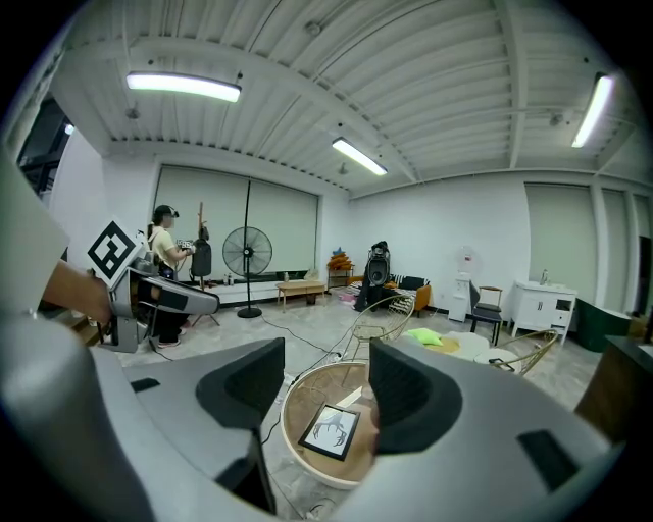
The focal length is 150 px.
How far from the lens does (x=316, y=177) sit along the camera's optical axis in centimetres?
333.5

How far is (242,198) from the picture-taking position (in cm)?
259.3

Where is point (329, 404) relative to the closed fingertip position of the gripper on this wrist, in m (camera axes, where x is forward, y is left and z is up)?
(0.360, -0.020, -0.472)

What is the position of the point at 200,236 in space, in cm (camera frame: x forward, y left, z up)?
(163.8, 160.3, 38.1)

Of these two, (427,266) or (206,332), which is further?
(427,266)

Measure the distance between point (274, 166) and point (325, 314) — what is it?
297.5 centimetres

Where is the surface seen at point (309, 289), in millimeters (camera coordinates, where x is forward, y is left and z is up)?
(2716, 287, -418)

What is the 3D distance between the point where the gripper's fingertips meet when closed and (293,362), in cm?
148.1

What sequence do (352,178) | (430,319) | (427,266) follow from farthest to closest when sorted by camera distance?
(352,178) > (427,266) > (430,319)

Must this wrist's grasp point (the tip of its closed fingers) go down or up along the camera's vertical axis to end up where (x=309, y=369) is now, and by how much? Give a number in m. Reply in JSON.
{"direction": "down", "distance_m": 0.861}

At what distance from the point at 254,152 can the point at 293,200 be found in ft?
4.240

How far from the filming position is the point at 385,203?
3.396m

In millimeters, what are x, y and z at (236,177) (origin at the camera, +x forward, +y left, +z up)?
(2460, 1703, 1675)

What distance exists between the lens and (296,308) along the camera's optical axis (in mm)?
2734

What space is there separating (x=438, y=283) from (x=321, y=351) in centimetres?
252.1

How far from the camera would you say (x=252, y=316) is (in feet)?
7.135

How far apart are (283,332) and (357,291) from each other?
1.807 metres

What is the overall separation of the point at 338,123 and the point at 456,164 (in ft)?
7.408

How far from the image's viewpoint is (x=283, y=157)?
2.478 metres

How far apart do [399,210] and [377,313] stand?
227.4 centimetres

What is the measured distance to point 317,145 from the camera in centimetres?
213.5

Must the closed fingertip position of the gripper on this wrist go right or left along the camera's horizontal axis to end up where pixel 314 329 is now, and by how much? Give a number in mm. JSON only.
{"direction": "left", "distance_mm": 140}

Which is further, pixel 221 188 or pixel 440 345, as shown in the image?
pixel 221 188

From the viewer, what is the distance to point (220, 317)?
203.7 centimetres

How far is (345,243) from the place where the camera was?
4.125 meters

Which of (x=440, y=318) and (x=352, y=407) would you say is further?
(x=440, y=318)

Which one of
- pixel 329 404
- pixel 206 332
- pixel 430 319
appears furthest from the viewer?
pixel 430 319
